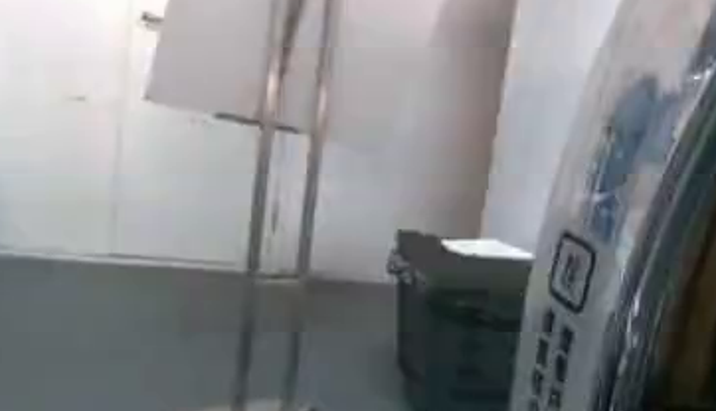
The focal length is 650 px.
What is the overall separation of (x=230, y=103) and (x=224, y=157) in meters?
1.996

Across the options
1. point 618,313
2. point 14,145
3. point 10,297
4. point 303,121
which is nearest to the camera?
point 618,313

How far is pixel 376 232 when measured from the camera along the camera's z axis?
3258 mm

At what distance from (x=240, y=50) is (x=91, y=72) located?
2070mm

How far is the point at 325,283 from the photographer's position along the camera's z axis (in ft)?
10.926

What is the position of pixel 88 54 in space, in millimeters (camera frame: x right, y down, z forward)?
(-1211, -676, 3129)

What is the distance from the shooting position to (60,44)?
3097 millimetres

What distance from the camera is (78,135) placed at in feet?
10.343

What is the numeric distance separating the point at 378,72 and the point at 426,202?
1857 millimetres

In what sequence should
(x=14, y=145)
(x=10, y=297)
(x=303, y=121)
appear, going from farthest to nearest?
(x=14, y=145)
(x=10, y=297)
(x=303, y=121)

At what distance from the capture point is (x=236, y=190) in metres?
3.348

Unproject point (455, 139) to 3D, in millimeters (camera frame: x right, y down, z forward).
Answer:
(508, -334, 3302)

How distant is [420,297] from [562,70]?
28.06 inches

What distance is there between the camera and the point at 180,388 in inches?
64.30

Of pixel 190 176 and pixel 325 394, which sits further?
pixel 190 176

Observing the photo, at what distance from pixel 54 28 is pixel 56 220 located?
0.860m

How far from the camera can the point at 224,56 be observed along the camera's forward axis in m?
1.326

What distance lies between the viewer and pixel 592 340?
0.576 ft

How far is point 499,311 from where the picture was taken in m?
1.420

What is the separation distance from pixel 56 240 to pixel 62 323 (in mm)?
1177

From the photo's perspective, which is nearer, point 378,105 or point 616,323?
point 616,323

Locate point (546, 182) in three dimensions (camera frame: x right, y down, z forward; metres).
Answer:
(0.499, -0.059, 1.662)
